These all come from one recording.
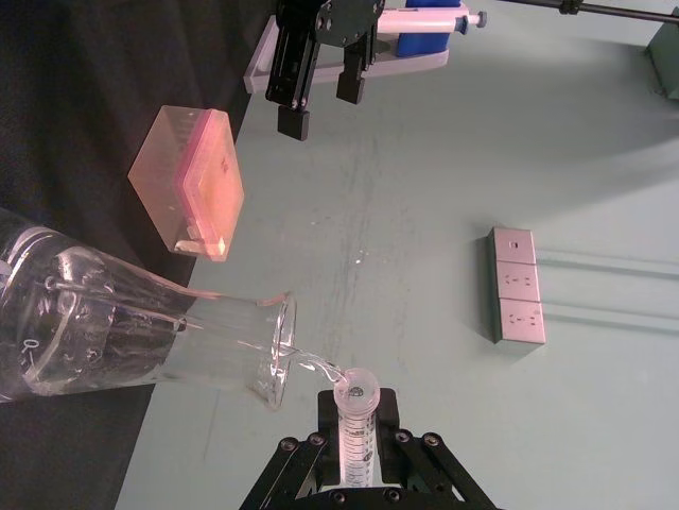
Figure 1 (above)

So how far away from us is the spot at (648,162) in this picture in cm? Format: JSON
{"answer_cm": 106.6}

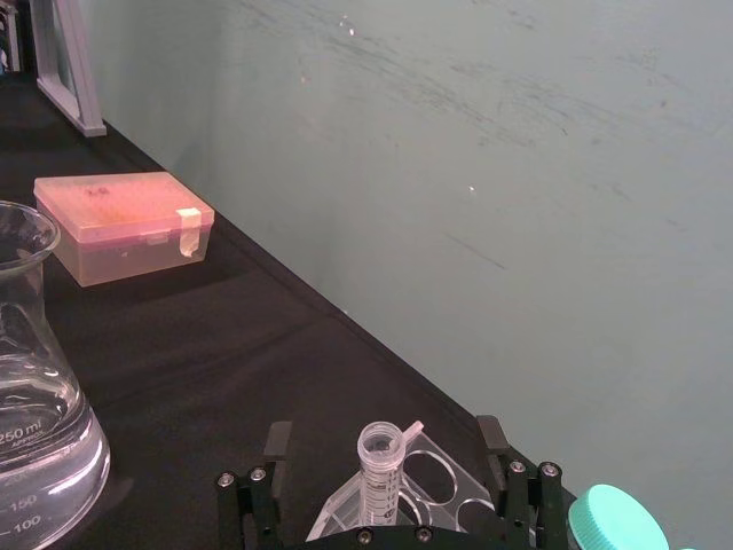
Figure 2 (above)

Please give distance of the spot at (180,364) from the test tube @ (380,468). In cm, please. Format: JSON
{"answer_cm": 21.0}

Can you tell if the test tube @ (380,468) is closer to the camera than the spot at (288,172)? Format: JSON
{"answer": true}

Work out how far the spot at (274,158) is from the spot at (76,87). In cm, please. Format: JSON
{"answer_cm": 43.5}

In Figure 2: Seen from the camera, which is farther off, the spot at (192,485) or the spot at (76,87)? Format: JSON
{"answer": "spot at (76,87)"}

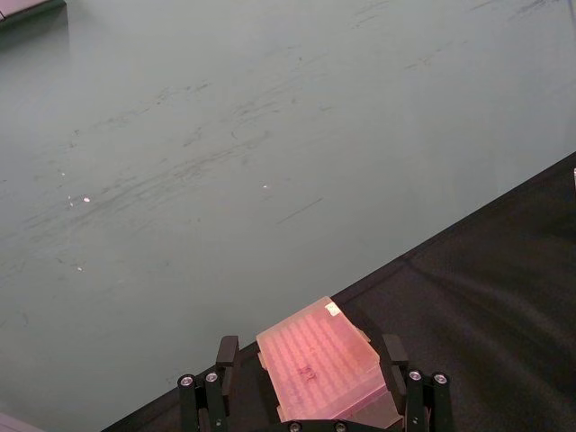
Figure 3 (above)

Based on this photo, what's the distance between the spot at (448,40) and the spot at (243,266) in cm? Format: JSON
{"answer_cm": 69.0}

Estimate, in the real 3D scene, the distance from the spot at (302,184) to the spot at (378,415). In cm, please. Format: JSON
{"answer_cm": 56.3}

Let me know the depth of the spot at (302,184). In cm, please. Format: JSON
{"answer_cm": 77.1}

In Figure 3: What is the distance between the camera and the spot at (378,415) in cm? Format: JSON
{"answer_cm": 24.7}

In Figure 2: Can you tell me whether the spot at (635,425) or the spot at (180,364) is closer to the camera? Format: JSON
{"answer": "spot at (180,364)"}

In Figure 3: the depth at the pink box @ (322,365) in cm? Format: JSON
{"answer_cm": 26.5}

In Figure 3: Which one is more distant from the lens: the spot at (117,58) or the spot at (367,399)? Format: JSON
{"answer": "spot at (117,58)"}

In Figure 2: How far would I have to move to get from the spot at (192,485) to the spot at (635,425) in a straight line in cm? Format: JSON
{"answer_cm": 63.9}

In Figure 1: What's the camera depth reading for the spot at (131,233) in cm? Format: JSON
{"answer_cm": 32.6}

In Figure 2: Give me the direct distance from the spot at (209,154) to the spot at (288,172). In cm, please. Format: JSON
{"answer_cm": 26.1}

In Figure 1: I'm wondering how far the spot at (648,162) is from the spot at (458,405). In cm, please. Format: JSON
{"answer_cm": 83.3}

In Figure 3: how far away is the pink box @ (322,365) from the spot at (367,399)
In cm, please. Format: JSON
{"answer_cm": 4.0}

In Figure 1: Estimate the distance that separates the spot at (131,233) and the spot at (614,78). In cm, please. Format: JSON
{"answer_cm": 141.2}

